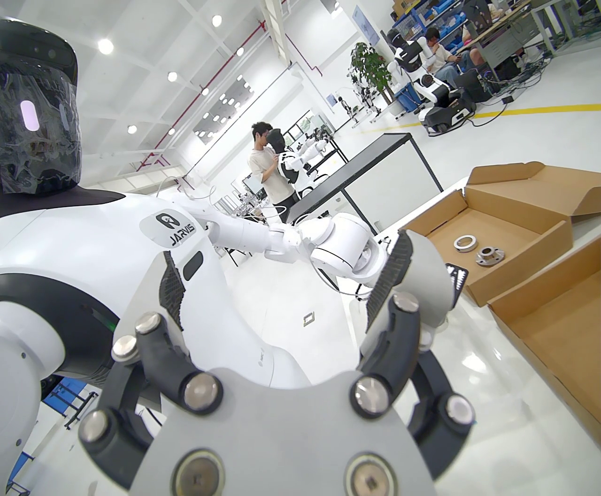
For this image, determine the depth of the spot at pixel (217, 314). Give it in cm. About 36.6 cm.
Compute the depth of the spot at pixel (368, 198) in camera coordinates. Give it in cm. About 112.8 cm from the camera.
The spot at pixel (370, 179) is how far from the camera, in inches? It's roughly 42.6 in from the lens.
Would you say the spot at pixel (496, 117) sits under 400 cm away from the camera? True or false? True.
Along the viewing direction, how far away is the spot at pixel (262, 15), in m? Depth: 4.771 m.
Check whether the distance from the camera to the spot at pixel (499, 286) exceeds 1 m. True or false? False.
